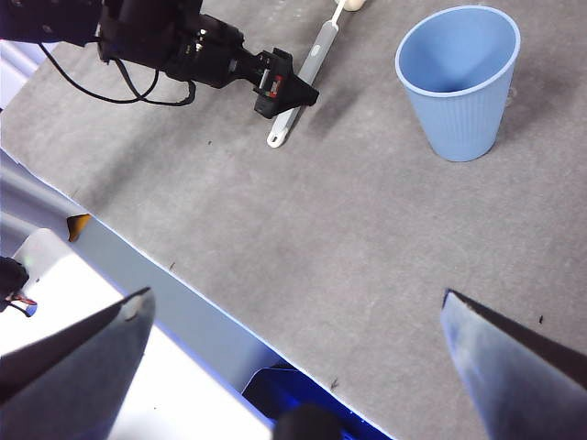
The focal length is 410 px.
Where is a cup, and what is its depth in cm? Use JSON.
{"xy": [455, 60], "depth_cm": 34.2}
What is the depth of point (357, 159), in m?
0.41
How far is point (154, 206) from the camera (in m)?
0.50
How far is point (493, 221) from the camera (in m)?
0.34
